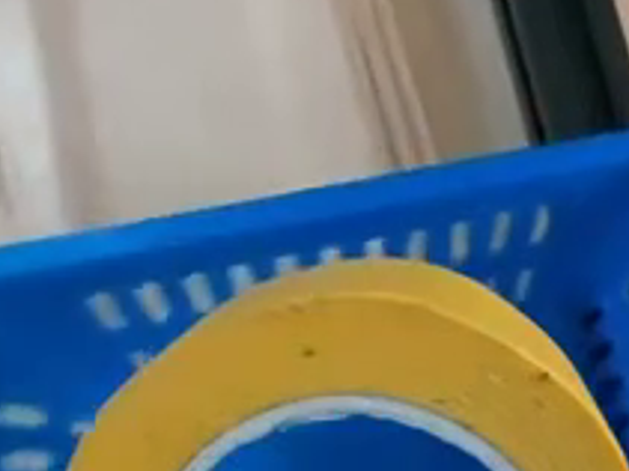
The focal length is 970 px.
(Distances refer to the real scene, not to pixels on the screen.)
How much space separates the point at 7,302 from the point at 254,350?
0.056 m

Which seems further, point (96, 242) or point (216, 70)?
point (216, 70)

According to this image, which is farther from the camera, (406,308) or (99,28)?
(99,28)

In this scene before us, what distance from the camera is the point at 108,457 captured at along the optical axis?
10.5cm

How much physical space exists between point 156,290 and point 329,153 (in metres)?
0.065

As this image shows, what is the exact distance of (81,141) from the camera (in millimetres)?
206

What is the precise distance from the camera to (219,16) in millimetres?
214

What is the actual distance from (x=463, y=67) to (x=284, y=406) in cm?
12.4

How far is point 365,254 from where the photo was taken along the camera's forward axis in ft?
0.502

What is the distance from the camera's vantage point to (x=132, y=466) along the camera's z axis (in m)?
0.104

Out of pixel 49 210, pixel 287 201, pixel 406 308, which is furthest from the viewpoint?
pixel 49 210

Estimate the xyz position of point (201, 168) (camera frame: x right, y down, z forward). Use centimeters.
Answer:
(-2.2, -1.3, 20.4)

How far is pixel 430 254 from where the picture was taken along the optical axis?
15.8cm

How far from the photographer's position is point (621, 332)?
16.1cm

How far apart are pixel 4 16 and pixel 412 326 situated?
14.5cm

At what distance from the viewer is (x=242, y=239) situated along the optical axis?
144mm

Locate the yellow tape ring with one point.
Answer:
(305,380)

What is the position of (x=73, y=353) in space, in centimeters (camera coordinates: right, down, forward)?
(-3.6, 1.9, 15.7)
